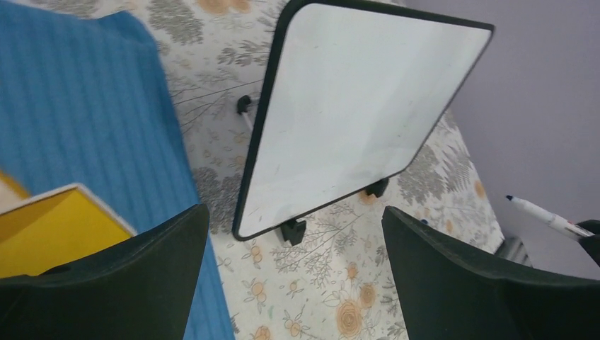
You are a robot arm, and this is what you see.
the board at (x=353, y=106) z distance from camera (m): 0.247
the point at (x=378, y=100)-the marker at (x=545, y=216) closer to camera: marker at (x=545, y=216)
farther object (the point at (x=504, y=290) | the point at (x=538, y=138)): point at (x=538, y=138)
how much farther the point at (x=548, y=100) is than the point at (x=83, y=165) (m): 0.372
the point at (x=345, y=146) camera distance (m): 0.285
the point at (x=524, y=53) depth (m): 0.612
